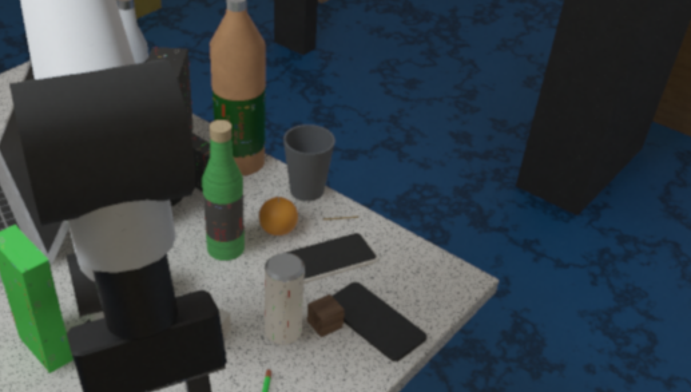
Q1. closest to cam between the surface at (626, 280) and the phone @ (334, 256)? Reply in plain English.
A1. The surface at (626, 280) and the phone @ (334, 256) differ in depth, and the closer of them is the phone @ (334, 256).

Q2. closest to cam between the surface at (251, 106) and the box @ (32, 297)? Reply in plain English.
A2. The surface at (251, 106) and the box @ (32, 297) differ in depth, and the closer of them is the box @ (32, 297).

Q3. closest to cam between the surface at (475, 202) and the surface at (0, 159)? Reply in plain English.
A3. The surface at (475, 202) and the surface at (0, 159) differ in depth, and the closer of them is the surface at (0, 159).

Q4. closest to cam between the surface at (171, 360) and the surface at (219, 44)? Reply in plain English.
A4. The surface at (171, 360) and the surface at (219, 44) differ in depth, and the closer of them is the surface at (171, 360).

